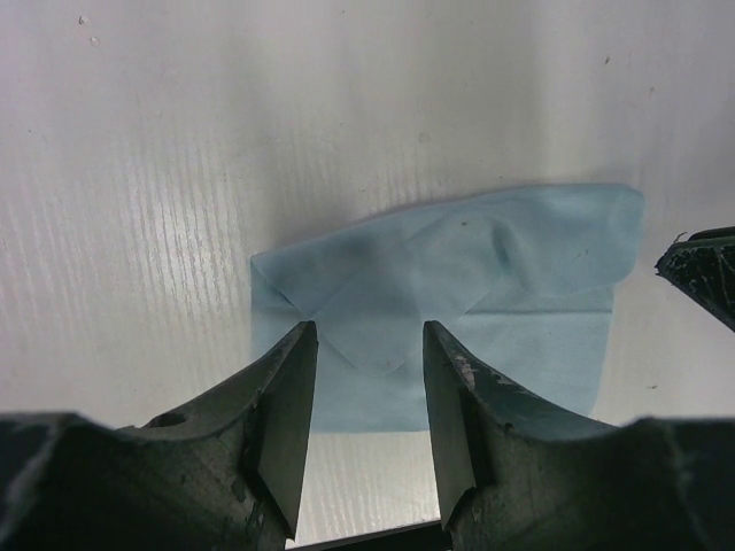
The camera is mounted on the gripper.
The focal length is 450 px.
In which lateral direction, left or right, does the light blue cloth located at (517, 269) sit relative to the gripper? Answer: right
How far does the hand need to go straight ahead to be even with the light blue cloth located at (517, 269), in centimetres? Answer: 2.5
